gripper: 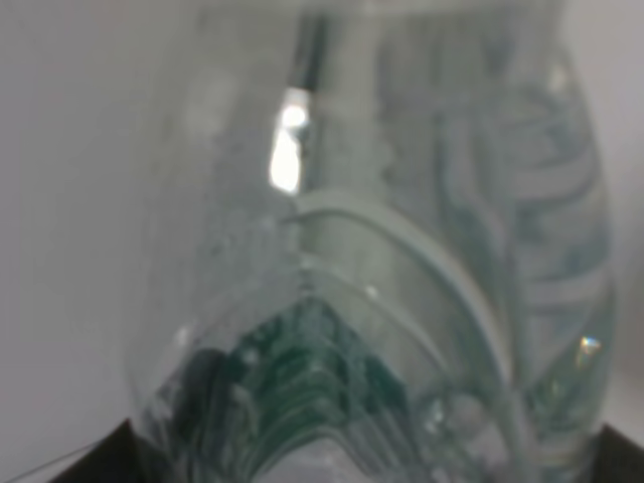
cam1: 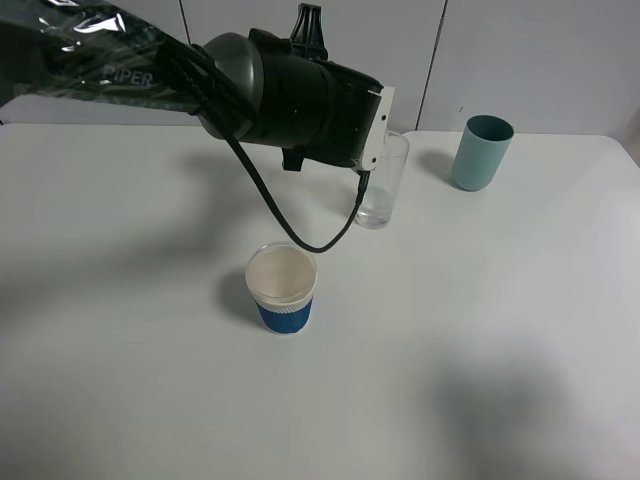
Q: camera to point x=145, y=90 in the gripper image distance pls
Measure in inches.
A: It's 10.6 inches away.
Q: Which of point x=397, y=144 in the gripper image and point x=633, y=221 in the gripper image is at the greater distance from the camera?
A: Farther: point x=397, y=144 in the gripper image
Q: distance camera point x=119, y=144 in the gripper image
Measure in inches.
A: 10.8 inches.
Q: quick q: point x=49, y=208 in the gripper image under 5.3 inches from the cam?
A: nope
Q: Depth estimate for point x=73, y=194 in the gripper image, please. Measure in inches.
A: 11.1 inches, roughly.
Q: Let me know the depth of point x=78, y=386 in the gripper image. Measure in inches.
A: Looks like 12.7 inches.
